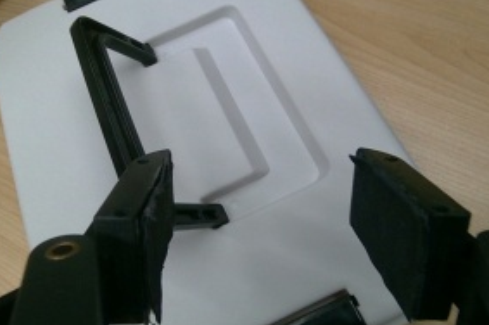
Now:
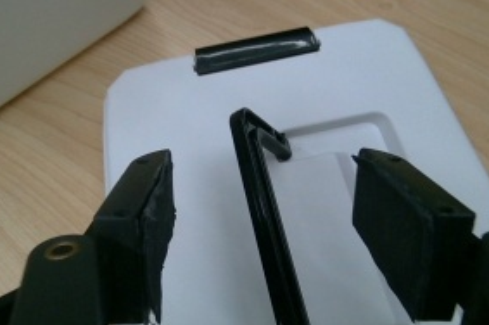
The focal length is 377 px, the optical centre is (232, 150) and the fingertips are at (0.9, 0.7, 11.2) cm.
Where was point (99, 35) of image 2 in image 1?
out of view
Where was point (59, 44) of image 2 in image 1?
out of view
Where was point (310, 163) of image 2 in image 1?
[172, 62]
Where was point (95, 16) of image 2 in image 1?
out of view
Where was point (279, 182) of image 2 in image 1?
[143, 85]
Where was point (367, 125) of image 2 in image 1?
[223, 20]
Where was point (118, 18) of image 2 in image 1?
out of view
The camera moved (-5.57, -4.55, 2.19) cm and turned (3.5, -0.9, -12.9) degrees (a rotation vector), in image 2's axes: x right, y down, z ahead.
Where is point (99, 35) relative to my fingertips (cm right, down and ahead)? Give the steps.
Match in image 1: out of view, so can't triangulate
Depth ≈ 24.3 cm
Right of the camera = (x - centre x) × depth / focal length = (99 - 232) × 24.3 / 377 = -8.6 cm
Down from the camera = (y - centre y) × depth / focal length = (35 - 150) × 24.3 / 377 = -7.4 cm
From the fingertips = (right, down, depth) - fingertips = (-8.6, -7.4, 24.3) - (0.9, 0.7, 11.2) = (-9.5, -8.1, 13.1) cm
Between the fingers? no
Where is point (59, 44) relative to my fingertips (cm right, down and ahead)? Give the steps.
Match in image 1: out of view, so can't triangulate
Depth ≈ 22.6 cm
Right of the camera = (x - centre x) × depth / focal length = (59 - 232) × 22.6 / 377 = -10.4 cm
Down from the camera = (y - centre y) × depth / focal length = (44 - 150) × 22.6 / 377 = -6.4 cm
From the fingertips = (right, down, depth) - fingertips = (-10.4, -6.4, 22.6) - (0.9, 0.7, 11.2) = (-11.3, -7.1, 11.4) cm
Between the fingers? no
